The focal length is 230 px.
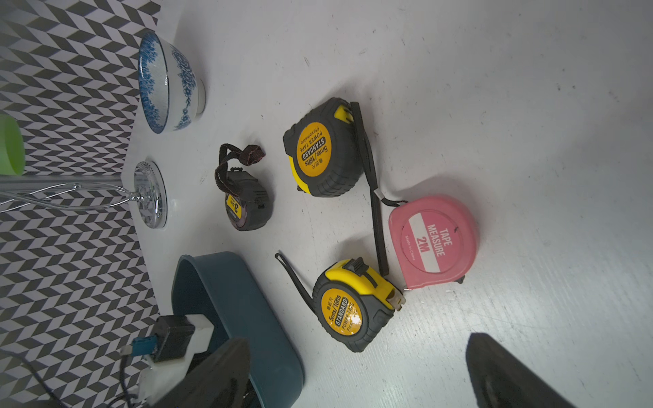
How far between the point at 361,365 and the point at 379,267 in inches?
4.17

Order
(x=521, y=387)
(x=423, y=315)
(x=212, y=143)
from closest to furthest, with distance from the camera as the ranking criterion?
(x=521, y=387)
(x=423, y=315)
(x=212, y=143)

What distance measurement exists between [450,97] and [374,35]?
0.256 feet

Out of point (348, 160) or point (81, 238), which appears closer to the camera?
point (348, 160)

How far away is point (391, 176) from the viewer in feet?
0.61

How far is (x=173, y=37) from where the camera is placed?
38.2cm

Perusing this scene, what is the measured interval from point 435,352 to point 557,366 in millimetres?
74

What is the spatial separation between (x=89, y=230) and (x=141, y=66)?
1.788 ft

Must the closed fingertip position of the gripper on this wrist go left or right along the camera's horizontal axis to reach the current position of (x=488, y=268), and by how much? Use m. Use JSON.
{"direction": "right", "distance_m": 0.094}

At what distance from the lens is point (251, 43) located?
0.868 ft

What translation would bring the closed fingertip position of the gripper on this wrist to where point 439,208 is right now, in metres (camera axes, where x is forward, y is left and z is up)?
(0.054, -0.059, 0.054)

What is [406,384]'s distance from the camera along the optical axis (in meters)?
0.20

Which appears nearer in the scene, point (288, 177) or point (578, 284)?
point (578, 284)

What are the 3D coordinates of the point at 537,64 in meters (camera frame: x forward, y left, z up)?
(0.127, -0.109, 0.078)

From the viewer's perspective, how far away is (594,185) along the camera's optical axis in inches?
4.73

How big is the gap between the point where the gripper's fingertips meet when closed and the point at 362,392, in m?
0.19

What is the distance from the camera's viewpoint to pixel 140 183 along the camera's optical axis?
0.53 metres

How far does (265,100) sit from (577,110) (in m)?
0.27

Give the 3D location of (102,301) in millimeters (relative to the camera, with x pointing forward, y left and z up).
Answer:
(600, 632, -219)

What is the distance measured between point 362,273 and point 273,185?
15.2 cm

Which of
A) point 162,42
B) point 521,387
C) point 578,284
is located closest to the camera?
point 521,387

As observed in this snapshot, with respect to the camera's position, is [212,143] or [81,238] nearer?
[212,143]

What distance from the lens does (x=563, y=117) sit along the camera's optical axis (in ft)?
0.41

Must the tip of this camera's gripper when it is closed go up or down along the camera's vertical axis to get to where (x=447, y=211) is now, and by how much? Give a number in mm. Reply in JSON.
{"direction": "up", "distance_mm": 52}

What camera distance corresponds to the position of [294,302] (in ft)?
0.92

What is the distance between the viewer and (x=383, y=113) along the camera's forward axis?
182mm

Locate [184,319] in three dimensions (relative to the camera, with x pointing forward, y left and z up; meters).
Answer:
(0.242, 0.168, -0.106)
